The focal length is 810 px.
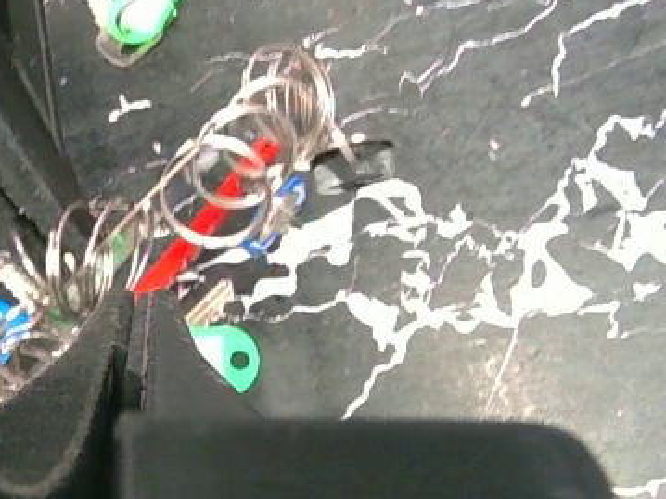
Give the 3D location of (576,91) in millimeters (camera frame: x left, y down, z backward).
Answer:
(-75, -50, -271)

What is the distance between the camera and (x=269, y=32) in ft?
0.929

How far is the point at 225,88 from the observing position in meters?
0.279

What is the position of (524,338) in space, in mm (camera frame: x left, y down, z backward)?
(-54, 26, -254)

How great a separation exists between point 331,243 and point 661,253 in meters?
0.096

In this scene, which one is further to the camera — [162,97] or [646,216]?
[162,97]

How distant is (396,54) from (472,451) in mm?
254

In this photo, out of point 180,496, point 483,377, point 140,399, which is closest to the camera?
point 180,496

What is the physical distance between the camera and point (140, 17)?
282 millimetres

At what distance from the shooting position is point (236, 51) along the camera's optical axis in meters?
0.283

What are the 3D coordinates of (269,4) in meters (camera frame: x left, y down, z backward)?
(0.023, -0.088, -0.286)

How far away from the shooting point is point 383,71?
10.89 inches

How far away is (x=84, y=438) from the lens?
0.075m

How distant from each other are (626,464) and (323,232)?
0.107 meters

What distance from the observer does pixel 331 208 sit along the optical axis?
0.875 feet

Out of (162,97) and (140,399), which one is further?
(162,97)

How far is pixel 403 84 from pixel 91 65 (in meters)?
0.113

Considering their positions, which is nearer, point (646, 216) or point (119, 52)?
point (646, 216)

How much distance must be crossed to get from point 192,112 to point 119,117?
0.088ft

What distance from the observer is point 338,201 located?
0.267 meters

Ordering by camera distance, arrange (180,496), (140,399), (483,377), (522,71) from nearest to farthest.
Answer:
(180,496) → (140,399) → (483,377) → (522,71)

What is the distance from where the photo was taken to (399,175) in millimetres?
268

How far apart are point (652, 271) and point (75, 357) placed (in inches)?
7.81
